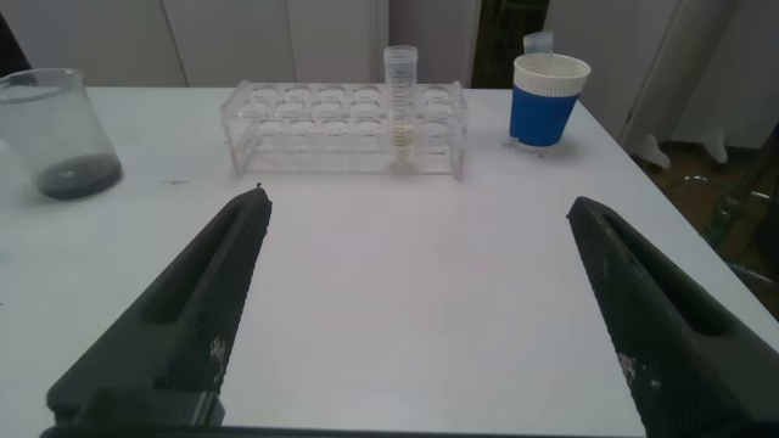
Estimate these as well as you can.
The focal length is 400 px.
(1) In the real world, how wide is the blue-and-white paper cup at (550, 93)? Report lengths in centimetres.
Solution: Approximately 6 centimetres.
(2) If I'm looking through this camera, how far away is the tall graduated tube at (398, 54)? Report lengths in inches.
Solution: Approximately 14 inches.
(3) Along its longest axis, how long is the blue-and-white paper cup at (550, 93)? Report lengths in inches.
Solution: Approximately 4 inches.
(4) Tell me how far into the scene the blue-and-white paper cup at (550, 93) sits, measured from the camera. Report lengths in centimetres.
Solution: Approximately 40 centimetres.
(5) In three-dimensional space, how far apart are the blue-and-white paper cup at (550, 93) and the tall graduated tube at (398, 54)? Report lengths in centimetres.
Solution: Approximately 17 centimetres.
